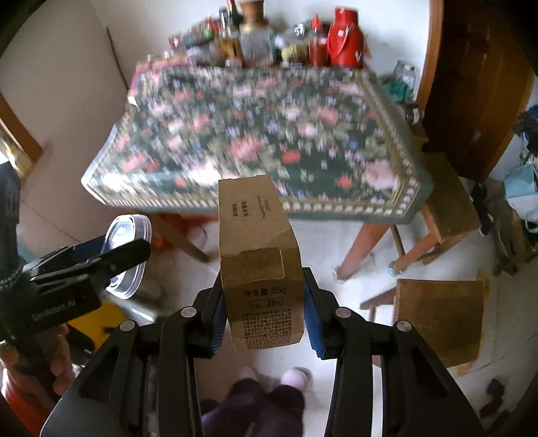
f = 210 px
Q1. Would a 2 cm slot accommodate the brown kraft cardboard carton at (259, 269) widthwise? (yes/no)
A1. no

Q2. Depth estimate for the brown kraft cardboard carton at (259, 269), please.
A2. Somewhere near 9.4 cm.

